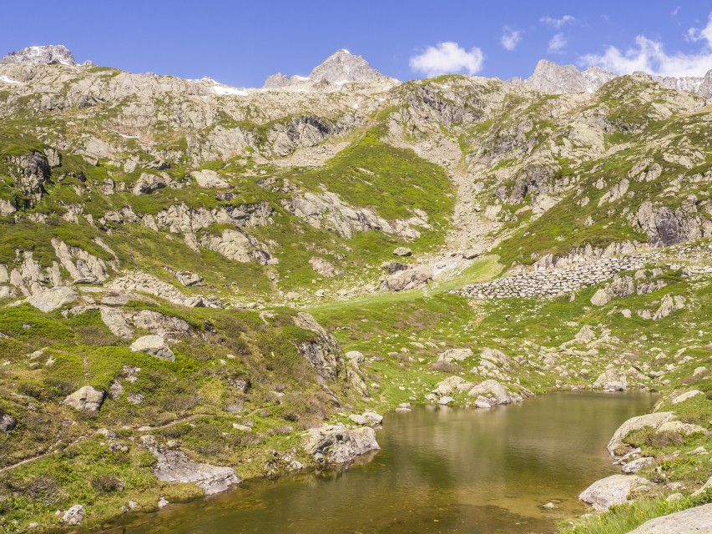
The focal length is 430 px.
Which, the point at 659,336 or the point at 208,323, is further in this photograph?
the point at 659,336

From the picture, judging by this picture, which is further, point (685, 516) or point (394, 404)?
point (394, 404)

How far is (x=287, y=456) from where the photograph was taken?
27596 millimetres

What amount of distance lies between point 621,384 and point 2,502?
63.7 m

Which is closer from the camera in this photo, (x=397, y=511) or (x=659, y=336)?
(x=397, y=511)

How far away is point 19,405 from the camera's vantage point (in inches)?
918

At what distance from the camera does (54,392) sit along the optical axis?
84.7ft

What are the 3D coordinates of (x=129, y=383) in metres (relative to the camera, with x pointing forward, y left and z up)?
(28.85, 15.32, -7.93)

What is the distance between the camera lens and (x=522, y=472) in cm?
2595

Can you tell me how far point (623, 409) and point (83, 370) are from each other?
159 feet

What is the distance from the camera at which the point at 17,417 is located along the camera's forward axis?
22.5 meters

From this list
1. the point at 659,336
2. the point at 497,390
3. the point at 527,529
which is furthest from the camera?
the point at 659,336

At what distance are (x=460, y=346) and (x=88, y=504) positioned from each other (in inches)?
2265

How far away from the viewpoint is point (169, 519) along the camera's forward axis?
19772 mm

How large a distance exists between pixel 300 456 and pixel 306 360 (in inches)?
562

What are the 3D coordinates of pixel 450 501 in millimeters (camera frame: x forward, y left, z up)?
(21888, -4842, -12042)

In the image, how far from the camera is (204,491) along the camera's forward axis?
22789mm

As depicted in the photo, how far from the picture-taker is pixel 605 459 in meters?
28.0

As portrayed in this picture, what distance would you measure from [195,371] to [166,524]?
1474cm

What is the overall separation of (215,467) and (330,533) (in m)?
9.50

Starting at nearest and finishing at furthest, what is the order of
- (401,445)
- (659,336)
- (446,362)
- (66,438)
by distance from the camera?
(66,438)
(401,445)
(446,362)
(659,336)

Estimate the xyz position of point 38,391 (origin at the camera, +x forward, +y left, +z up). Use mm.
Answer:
(25063, 18674, -7383)

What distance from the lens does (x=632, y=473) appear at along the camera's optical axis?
79.4 feet
